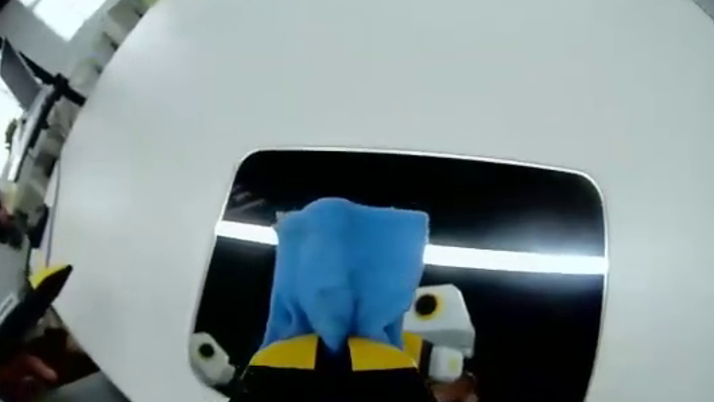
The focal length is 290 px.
The blue cleaning cloth at 349,258 is roughly 60 millimeters across.
The Euclidean distance from the blue cleaning cloth at 349,258 to the bright strip at 439,256 measures 50 millimeters.
